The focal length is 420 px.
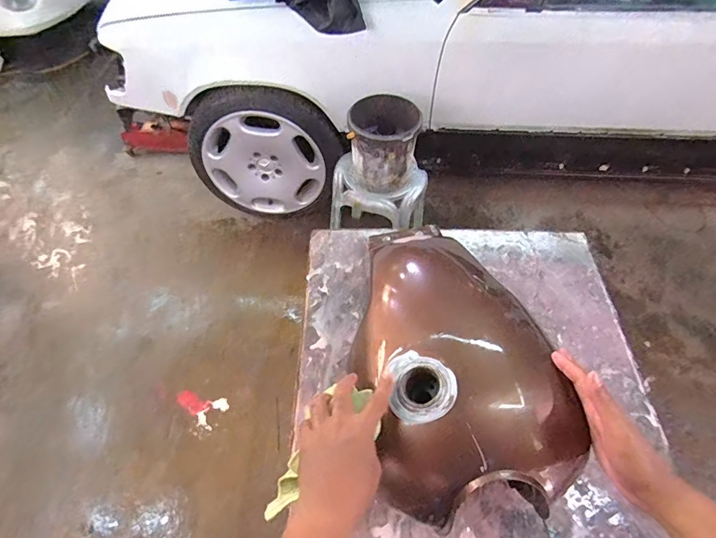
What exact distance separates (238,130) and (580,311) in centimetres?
129.1

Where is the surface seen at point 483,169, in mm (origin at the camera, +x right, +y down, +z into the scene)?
(533, -423, 1774)

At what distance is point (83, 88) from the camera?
7.687 ft

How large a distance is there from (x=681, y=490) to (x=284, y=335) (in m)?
1.280

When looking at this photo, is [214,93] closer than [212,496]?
No

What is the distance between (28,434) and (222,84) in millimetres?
1335

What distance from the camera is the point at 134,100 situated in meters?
1.528

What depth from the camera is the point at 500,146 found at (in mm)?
1665

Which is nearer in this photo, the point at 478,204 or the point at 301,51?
the point at 301,51

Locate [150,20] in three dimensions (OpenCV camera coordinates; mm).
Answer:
(-682, -818, 1378)

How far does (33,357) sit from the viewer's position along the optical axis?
4.857ft

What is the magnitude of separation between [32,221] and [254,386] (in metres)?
1.275

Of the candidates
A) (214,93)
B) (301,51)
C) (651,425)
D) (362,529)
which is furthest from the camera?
(214,93)

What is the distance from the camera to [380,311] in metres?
0.767

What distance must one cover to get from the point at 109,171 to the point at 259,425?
1444 mm

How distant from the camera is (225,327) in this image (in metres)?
1.573

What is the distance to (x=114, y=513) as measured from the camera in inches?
47.95

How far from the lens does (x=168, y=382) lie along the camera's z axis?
4.741 ft

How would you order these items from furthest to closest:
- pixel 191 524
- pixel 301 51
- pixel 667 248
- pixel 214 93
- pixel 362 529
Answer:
pixel 667 248 → pixel 214 93 → pixel 301 51 → pixel 191 524 → pixel 362 529

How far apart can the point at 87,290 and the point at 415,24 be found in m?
1.545

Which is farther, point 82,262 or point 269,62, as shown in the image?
point 82,262

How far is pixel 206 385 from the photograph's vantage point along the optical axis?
1.452 m

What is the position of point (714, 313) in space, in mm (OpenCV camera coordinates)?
(1372, 171, 1612)
